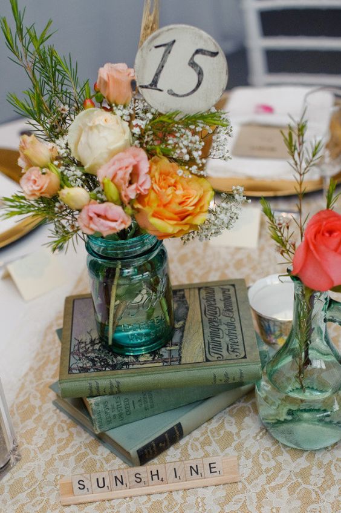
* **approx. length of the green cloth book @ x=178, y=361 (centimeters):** 20.3
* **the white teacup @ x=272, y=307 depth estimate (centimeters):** 109.4
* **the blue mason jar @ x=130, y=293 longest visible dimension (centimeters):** 11.4
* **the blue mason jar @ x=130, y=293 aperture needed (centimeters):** 7.9
